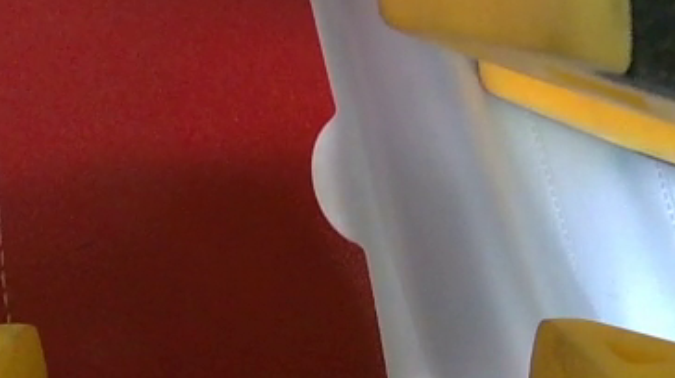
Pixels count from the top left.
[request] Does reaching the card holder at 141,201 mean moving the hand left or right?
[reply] left
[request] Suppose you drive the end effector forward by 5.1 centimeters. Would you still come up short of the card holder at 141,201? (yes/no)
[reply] no
